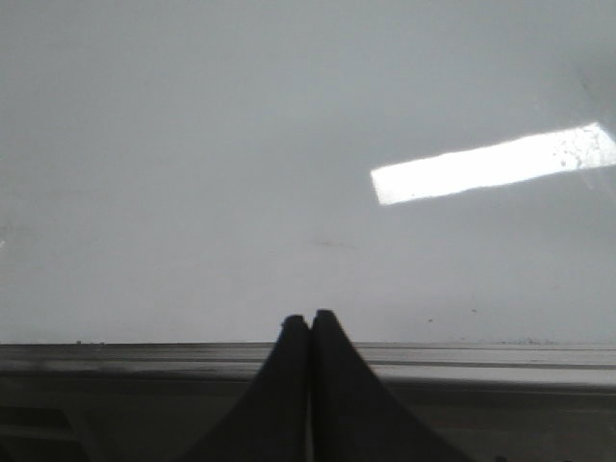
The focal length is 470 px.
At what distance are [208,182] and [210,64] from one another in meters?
0.101

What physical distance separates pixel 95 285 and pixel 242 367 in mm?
132

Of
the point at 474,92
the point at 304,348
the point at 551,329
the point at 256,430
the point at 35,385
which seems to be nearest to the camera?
the point at 256,430

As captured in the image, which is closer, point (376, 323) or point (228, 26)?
point (376, 323)

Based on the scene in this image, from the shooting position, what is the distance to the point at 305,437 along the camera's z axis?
0.067 m

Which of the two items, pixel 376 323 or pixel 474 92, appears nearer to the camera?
pixel 376 323

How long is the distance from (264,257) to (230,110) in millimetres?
118

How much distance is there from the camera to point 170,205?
332 mm

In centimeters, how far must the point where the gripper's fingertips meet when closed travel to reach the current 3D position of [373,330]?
14.4

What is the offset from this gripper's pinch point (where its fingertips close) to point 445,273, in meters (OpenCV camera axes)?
(0.071, -0.003, 0.136)

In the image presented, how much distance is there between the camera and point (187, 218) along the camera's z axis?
324 millimetres

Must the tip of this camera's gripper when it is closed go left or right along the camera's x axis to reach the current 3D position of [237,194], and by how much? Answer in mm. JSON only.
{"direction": "left", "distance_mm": 51}

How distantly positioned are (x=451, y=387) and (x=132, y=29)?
1.239 feet

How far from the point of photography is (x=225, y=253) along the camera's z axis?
30.4 cm

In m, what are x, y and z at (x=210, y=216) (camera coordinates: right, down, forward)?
(-0.069, -0.003, 0.318)

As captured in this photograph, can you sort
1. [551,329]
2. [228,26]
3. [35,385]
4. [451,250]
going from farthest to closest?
[228,26] → [35,385] → [451,250] → [551,329]

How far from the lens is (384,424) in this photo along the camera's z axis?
69 mm

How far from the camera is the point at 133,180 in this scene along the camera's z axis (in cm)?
35.2

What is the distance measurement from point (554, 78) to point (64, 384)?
14.39 inches

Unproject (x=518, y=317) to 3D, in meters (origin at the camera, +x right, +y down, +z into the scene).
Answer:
(0.102, 0.048, 0.235)

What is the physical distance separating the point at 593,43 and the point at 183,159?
26.9 centimetres

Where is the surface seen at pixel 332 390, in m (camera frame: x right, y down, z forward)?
(0.003, 0.028, 0.079)

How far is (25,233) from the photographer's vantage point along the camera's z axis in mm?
371

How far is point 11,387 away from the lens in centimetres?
35.4

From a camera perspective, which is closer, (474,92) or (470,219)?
(470,219)

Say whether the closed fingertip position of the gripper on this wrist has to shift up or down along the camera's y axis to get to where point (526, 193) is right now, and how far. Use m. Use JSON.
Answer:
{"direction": "up", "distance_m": 0.046}

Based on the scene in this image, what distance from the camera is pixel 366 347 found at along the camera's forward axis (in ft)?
0.827
